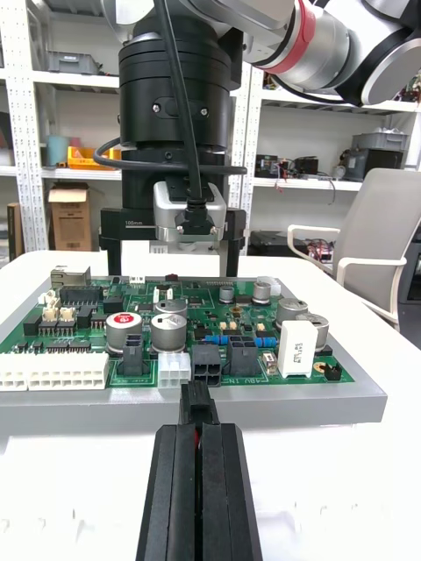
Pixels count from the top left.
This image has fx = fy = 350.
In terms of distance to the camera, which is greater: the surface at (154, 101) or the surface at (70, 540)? the surface at (154, 101)
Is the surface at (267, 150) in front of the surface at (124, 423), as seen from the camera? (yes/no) no
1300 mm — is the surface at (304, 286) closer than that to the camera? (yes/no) yes
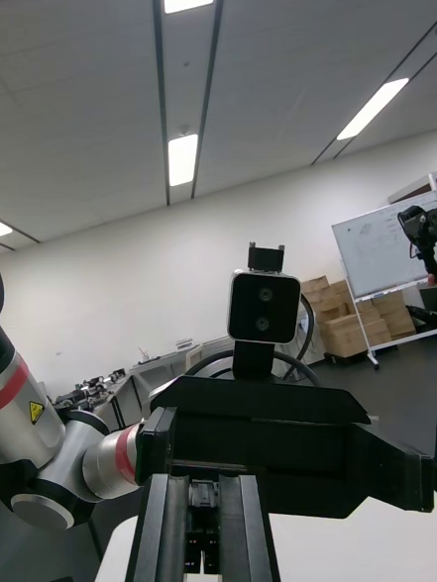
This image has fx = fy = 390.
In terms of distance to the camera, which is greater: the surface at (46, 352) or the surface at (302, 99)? the surface at (46, 352)
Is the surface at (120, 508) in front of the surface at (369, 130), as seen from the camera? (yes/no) yes
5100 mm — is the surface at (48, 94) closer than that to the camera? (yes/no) yes
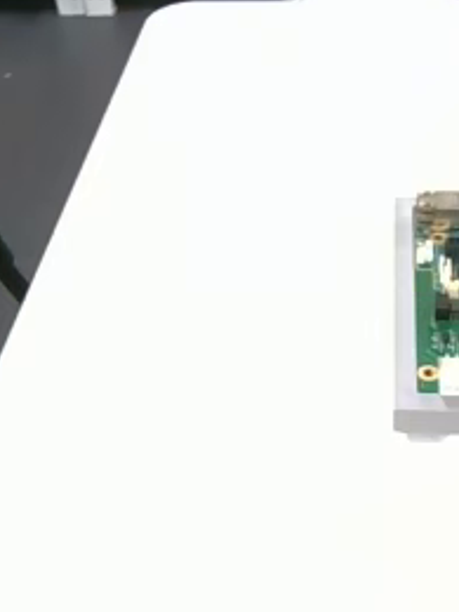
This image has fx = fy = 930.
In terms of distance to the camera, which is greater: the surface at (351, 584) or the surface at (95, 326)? the surface at (95, 326)
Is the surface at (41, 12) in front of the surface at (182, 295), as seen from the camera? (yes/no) no
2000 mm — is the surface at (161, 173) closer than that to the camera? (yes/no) yes
